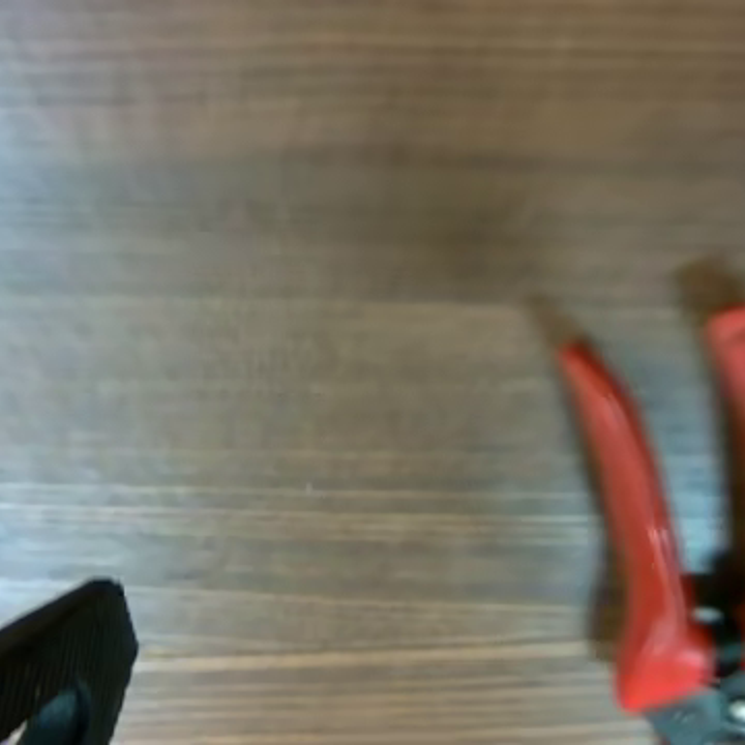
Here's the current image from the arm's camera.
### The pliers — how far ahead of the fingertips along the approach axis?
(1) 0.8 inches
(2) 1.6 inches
2

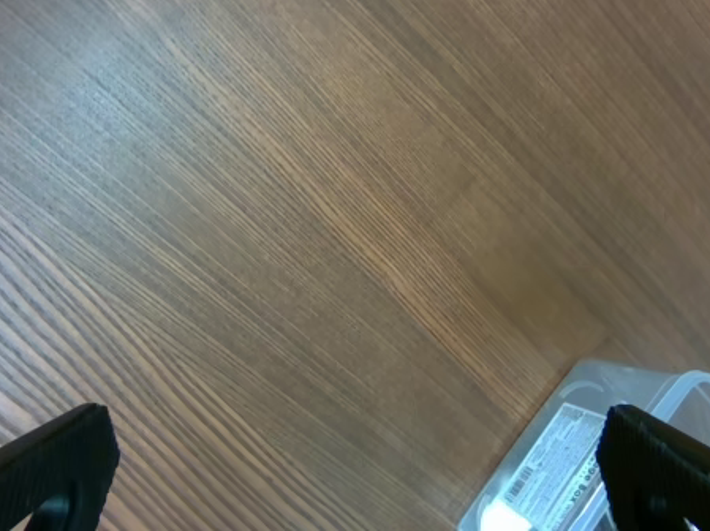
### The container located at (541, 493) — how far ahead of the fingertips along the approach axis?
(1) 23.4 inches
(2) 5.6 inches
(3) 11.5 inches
2

